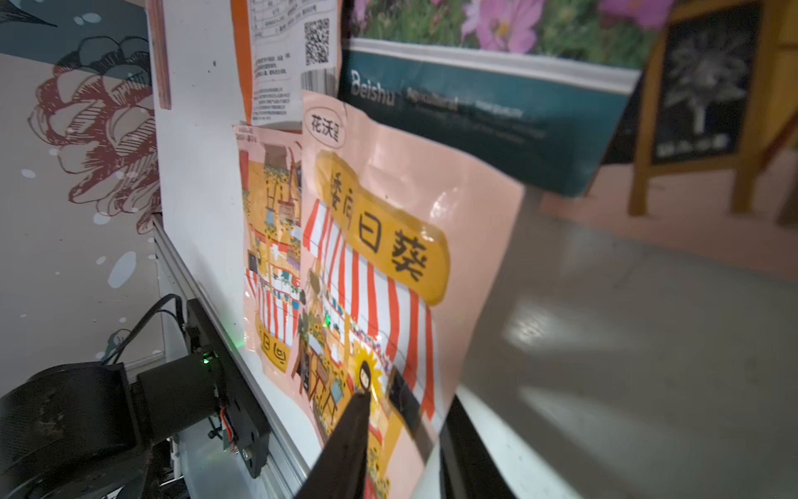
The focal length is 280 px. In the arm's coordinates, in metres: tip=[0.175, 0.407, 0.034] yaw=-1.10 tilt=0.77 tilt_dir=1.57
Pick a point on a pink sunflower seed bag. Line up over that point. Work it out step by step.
Pink sunflower seed bag: pixel (388, 259)
Spot straight below the gripper: (405, 403)
Error right in the picture ≈ -0.006 m
Error up in the picture ≈ 0.047 m
Picture right, in the arm's axes = (cos(yaw), sin(yaw)) = (cos(-1.10), sin(-1.10)) = (0.454, -0.891)
Picture up, in the arm's axes = (-sin(yaw), cos(yaw)) = (0.891, 0.454)
Move = error right · picture right + error up · picture up = -0.006 · (0.454, -0.891) + 0.047 · (0.891, 0.454) = (0.039, 0.027) m
Goal = tip + move = (0.175, 0.407) + (0.039, 0.027) = (0.214, 0.434) m
Length of the move = √(0.039² + 0.027²) = 0.047 m
Lined up to begin with (within 0.02 m)? 0.047 ≥ 0.02, so no
